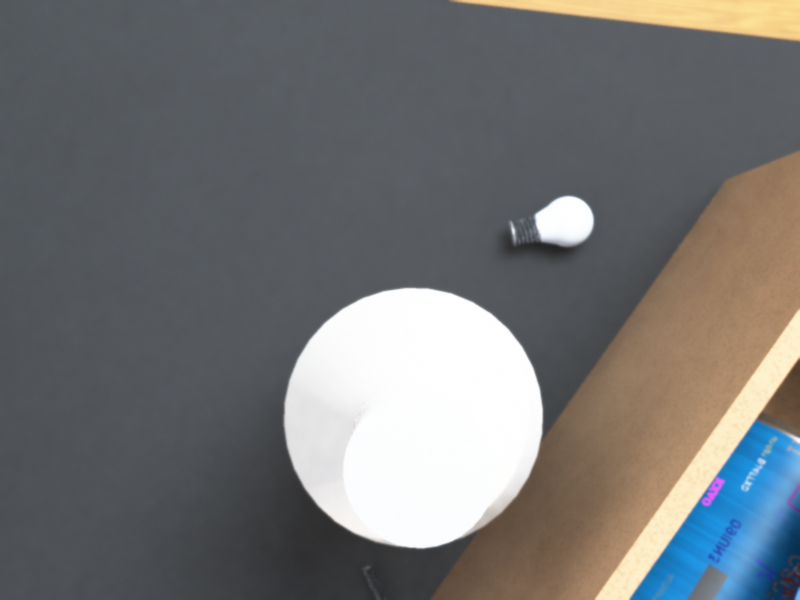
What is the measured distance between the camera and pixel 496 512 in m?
0.344

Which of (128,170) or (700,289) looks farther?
(128,170)

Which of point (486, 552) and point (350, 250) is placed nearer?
point (486, 552)

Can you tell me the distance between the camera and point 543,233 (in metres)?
0.517

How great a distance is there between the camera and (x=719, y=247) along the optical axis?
455mm

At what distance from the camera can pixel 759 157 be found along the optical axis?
21.04 inches

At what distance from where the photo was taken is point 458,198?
21.03 inches

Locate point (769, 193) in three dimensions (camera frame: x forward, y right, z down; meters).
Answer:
(0.436, 0.136, -0.039)

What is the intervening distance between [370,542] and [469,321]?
8.88 inches

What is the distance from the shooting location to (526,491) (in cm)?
49.1

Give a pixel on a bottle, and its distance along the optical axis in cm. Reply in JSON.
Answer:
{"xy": [415, 435], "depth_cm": 23.3}

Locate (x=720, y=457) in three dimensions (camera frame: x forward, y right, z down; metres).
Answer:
(0.313, 0.085, 0.042)

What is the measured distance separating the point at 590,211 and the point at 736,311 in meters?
0.157

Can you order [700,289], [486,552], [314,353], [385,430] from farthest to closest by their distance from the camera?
1. [486,552]
2. [700,289]
3. [314,353]
4. [385,430]

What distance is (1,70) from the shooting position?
535 millimetres

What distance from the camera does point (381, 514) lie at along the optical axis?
232mm

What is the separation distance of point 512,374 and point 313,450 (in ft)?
0.195
